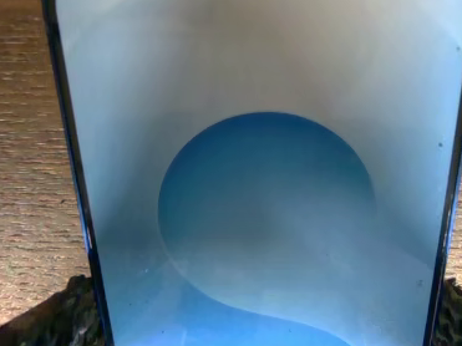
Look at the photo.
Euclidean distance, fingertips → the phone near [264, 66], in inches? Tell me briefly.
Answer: Measured at the fingertips, my distance to the phone near [264, 66] is 2 in.
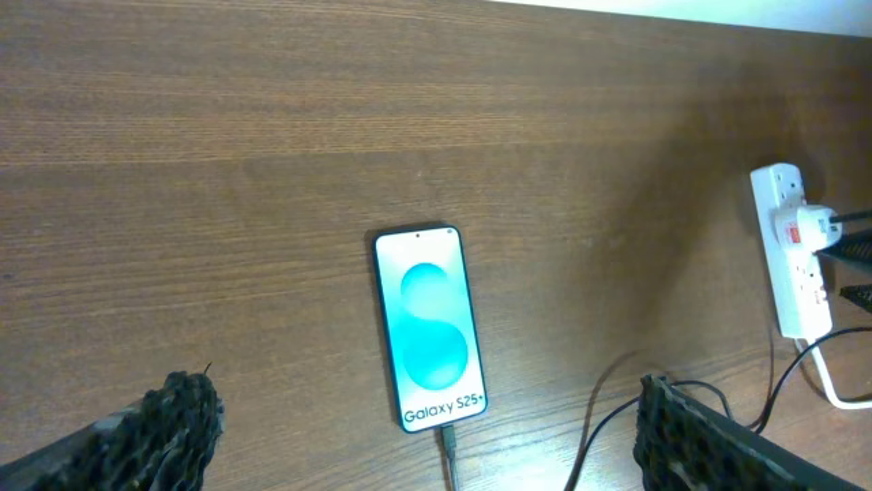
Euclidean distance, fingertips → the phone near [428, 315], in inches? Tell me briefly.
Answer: Measured at the fingertips, my distance to the phone near [428, 315] is 10 in.
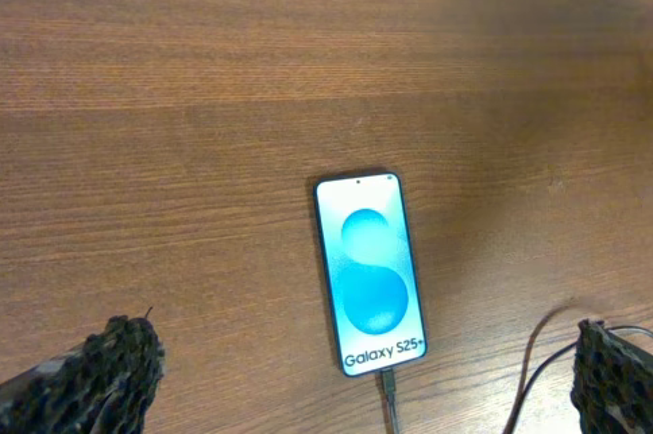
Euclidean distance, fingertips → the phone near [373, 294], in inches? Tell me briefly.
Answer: Measured at the fingertips, my distance to the phone near [373, 294] is 11 in.
